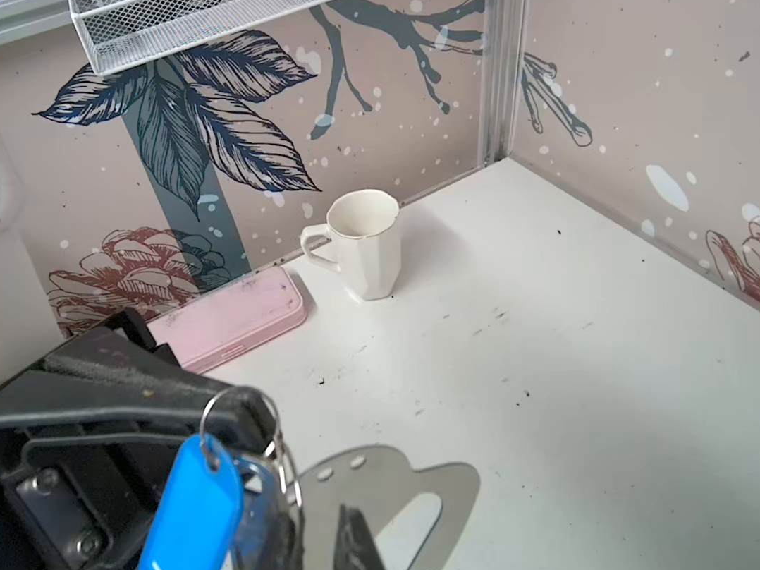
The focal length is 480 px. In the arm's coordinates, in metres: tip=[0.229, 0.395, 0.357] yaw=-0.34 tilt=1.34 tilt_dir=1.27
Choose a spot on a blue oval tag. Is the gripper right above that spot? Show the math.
Blue oval tag: pixel (199, 513)
Going straight down, the gripper lands: below the image
Gap right in the image ≈ -0.024 m
Gap up in the image ≈ 0.005 m
Image right, in the arm's axes = (cos(yaw), sin(yaw)) = (cos(-0.34), sin(-0.34)) = (0.943, -0.333)
Image up, in the arm's axes = (-sin(yaw), cos(yaw)) = (0.333, 0.943)
Move = gap right · image right + gap up · image up = -0.024 · (0.943, -0.333) + 0.005 · (0.333, 0.943) = (-0.021, 0.013) m
Goal = tip + move = (0.229, 0.395) + (-0.021, 0.013) = (0.208, 0.408) m
Distance to move = √((-0.021)² + 0.013²) = 0.025 m
Lined up (within 0.02 m)? 0.025 ≥ 0.02, so no
